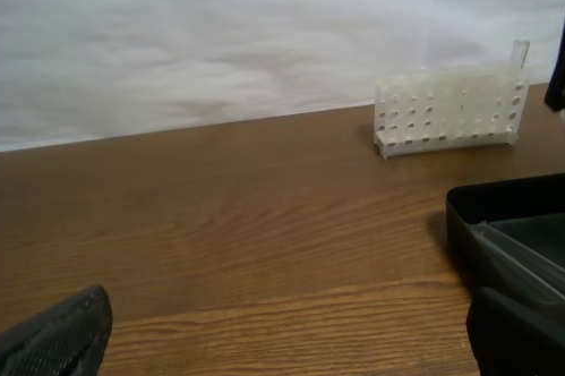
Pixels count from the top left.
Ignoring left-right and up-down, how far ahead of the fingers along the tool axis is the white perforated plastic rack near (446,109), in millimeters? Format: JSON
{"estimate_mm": 375}
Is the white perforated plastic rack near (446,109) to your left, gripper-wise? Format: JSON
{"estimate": false}
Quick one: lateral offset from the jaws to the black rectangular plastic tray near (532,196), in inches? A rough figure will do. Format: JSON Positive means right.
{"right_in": 9}
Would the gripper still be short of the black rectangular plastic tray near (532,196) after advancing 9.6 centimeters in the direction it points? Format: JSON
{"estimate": true}
